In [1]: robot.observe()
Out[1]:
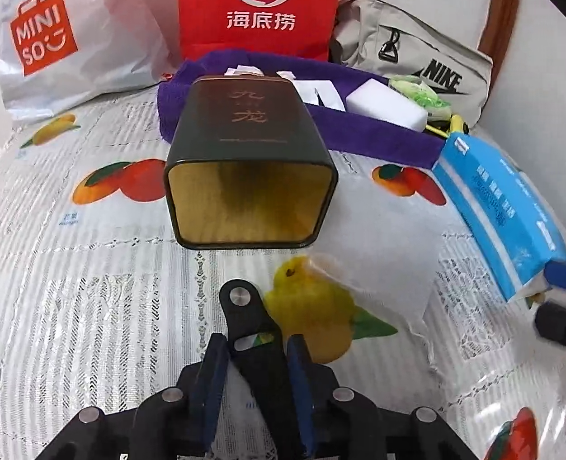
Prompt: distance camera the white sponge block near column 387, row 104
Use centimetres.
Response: around 26.5 centimeters

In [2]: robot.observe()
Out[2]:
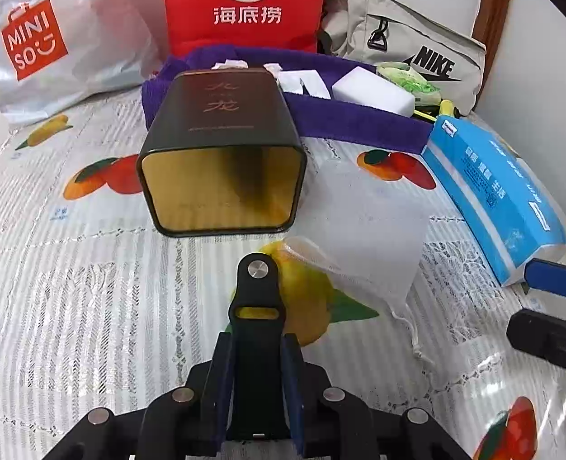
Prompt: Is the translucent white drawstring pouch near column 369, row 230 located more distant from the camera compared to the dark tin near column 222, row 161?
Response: yes

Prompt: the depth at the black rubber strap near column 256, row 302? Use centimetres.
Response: around 13.0 centimeters

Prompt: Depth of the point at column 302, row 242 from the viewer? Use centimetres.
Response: around 16.4 centimeters

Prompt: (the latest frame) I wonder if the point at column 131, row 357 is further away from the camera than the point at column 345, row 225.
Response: no

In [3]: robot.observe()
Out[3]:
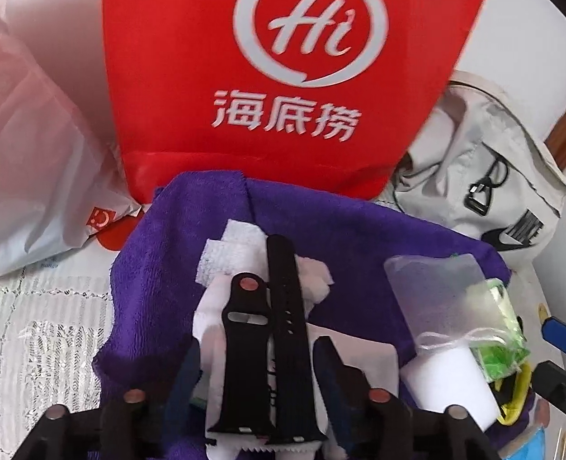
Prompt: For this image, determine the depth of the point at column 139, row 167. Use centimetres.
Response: around 18.2 centimeters

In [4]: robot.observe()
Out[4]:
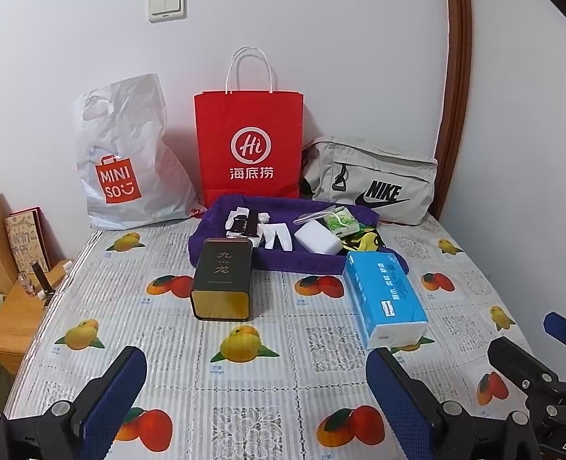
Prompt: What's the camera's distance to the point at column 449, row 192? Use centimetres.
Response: around 80.6 centimeters

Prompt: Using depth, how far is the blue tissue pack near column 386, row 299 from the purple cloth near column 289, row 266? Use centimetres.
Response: around 17.9 centimeters

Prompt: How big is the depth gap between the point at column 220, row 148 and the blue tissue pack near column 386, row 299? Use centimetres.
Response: around 21.8 centimeters

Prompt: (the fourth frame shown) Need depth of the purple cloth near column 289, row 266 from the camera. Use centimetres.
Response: around 47.0 centimeters

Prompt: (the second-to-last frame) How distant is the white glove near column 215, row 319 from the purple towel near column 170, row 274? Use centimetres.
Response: around 3.8 centimeters

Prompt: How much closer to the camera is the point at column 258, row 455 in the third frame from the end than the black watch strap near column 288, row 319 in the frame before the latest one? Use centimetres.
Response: 6.0 centimeters

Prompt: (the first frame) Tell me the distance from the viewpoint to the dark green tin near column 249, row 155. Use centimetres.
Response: around 11.5 centimeters

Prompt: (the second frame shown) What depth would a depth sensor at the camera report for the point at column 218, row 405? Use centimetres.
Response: around 6.7 centimeters

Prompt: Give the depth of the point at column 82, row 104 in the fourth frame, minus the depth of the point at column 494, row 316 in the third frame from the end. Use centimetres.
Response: 23.3 centimeters

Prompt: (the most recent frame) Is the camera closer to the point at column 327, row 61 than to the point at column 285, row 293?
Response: no

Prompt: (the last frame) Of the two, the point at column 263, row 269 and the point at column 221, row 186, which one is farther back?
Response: the point at column 221, row 186

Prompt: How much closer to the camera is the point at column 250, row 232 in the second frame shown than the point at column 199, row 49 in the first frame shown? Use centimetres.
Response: 16.9 centimeters

